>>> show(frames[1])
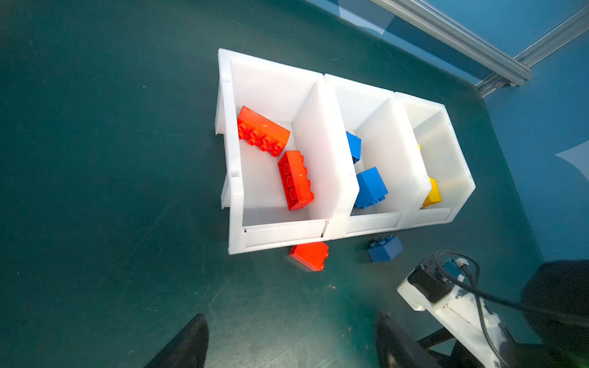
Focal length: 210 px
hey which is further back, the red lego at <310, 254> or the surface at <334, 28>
surface at <334, 28>
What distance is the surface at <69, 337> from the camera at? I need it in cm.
16.1
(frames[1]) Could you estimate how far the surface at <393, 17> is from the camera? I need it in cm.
46.0
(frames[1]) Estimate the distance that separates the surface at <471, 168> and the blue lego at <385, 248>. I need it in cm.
37.9
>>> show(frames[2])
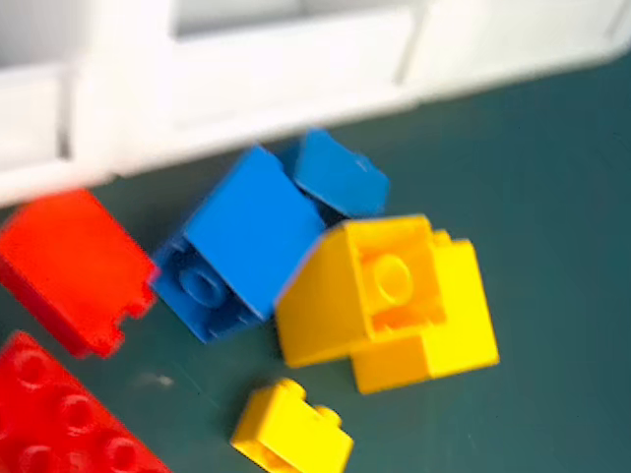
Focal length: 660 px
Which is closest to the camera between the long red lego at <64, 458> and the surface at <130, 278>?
long red lego at <64, 458>
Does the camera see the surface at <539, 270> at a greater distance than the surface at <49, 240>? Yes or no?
yes
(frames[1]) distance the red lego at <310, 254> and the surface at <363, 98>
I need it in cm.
20.8
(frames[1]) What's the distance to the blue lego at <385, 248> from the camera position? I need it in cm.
26.9
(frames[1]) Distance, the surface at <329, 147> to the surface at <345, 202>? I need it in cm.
5.9
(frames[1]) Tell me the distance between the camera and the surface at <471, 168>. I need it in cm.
47.3
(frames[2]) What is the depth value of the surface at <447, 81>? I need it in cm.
25.7
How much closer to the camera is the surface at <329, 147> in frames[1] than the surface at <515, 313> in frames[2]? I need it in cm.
7.8
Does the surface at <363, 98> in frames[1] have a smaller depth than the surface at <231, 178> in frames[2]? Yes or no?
no
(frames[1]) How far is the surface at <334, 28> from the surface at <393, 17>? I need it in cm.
15.5
